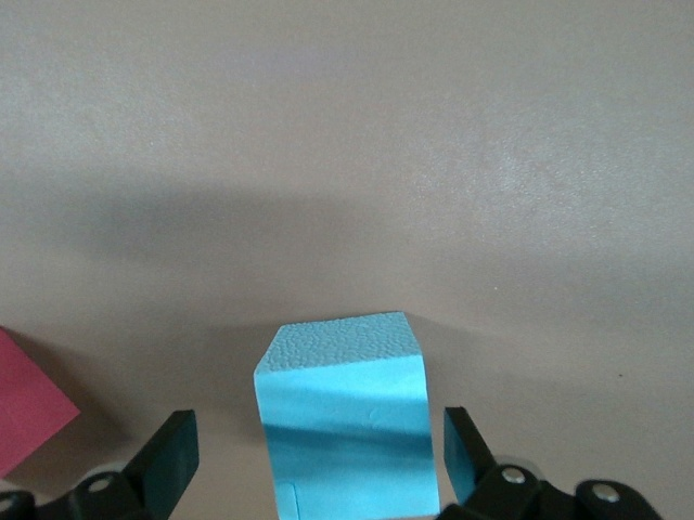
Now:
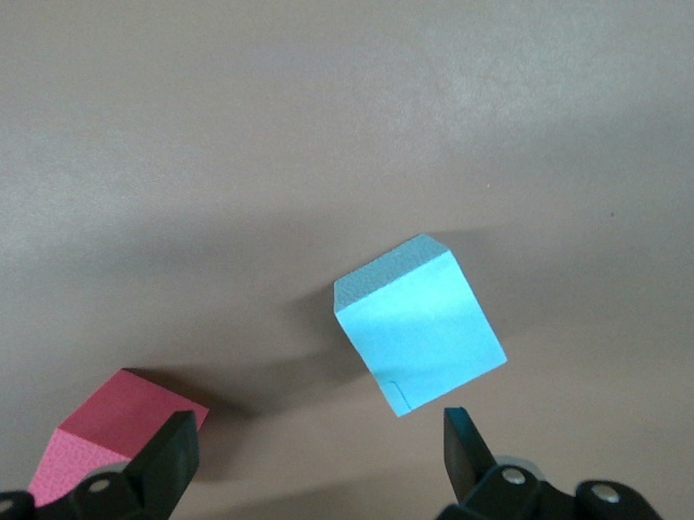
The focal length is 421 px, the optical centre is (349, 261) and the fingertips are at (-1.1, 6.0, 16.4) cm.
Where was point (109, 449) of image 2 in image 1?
out of view
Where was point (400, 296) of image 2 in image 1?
[341, 385]
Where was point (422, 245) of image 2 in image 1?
[394, 329]
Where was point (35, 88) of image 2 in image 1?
out of view
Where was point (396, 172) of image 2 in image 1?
[399, 232]
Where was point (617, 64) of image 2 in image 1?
[687, 214]
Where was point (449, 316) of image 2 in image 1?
[390, 435]
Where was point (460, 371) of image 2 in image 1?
[378, 502]
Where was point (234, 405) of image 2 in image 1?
[112, 419]
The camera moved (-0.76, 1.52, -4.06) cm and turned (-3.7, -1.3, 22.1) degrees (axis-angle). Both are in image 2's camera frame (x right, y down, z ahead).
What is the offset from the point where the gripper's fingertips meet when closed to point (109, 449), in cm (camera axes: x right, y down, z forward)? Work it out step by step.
In image 1: out of view, so can't triangulate
Depth ~ 20.2 cm
Right of the camera ~ -11.7 cm
Down from the camera ~ 9.1 cm
From the fingertips = (right, down, depth) - fingertips = (-11.7, 9.1, 20.2) - (-1.1, 6.0, 16.4) = (-10.6, 3.1, 3.8) cm
If I closed now, would that point be between the fingertips? no
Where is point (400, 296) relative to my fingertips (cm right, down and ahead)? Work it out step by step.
In image 1: (341, 385)
Lens distortion: small
Corrected for the turn = (341, 385) rotated by (3.7, 1.3, -22.1) degrees = (392, 349)
Parallax in y = 349 - 296 = 53 px
Pixels from centre = 349 - 261 = 88 px
Depth = (focal length * move down - pixels from centre * move ahead) / parallax = (421 * 1.52 - 88 * (-4.06)) / 53 = (639.92 - (-357.28)) / 53 = 997.2 / 53 = 18.8 cm
Right of the camera = (x - centre x) * depth / focal length = (400 - 349) * 18.8 / 421 = 2.3 cm
Down from the camera = (y - centre y) * depth / focal length = (296 - 261) * 18.8 / 421 = 1.6 cm
From the fingertips = (right, down, depth) - fingertips = (2.3, 1.6, 18.8) - (-1.1, 6.0, 16.4) = (3.4, -4.4, 2.4) cm
If I closed now, would that point be between the fingertips? no
